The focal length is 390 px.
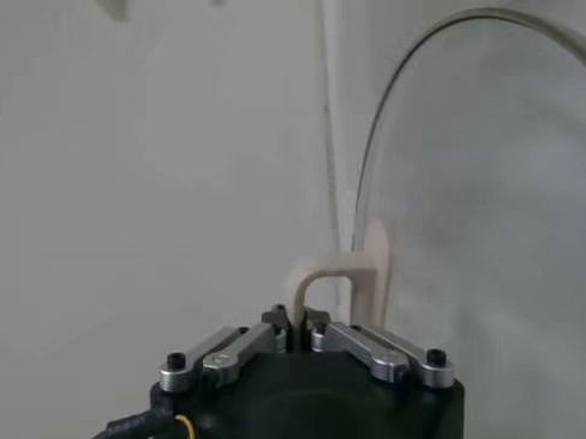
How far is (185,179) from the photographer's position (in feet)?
1.621

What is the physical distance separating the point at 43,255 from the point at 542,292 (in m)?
0.520

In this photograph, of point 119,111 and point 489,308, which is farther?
point 119,111

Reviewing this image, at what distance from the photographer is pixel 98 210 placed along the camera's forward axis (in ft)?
1.579

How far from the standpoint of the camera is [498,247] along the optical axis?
0.202 meters

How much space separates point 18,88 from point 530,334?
0.557 meters

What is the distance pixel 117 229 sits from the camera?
48.7 centimetres

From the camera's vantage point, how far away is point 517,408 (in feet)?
0.652

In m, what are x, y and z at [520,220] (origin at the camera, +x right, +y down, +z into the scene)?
(0.105, 0.000, 0.185)

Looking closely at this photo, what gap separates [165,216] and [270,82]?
0.710 feet

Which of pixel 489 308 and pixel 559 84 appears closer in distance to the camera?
pixel 559 84

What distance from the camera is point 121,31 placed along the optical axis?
0.465m

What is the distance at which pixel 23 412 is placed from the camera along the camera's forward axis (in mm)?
490

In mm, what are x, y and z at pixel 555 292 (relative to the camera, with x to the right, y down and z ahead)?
(110, 31, 168)

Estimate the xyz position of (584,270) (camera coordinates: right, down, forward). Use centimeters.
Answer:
(11.1, 1.9, 15.4)

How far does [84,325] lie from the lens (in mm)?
492

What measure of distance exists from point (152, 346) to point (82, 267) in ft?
0.446

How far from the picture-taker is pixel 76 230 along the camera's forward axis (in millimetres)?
480

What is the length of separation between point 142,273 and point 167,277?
32 mm

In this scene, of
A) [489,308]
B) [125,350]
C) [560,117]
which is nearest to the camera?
[560,117]

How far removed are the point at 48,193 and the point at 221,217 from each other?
0.216m

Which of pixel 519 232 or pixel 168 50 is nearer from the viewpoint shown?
pixel 519 232

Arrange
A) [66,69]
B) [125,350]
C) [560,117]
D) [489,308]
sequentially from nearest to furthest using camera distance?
[560,117]
[489,308]
[66,69]
[125,350]
